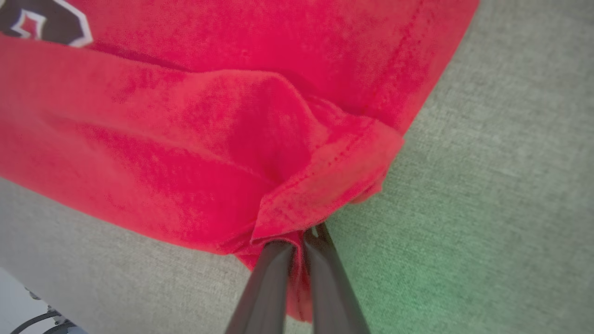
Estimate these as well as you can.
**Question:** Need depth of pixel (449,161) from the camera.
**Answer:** 8.0 cm

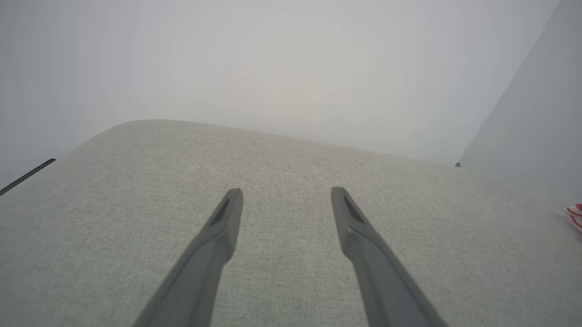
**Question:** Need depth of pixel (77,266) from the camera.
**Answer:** 17.6 cm

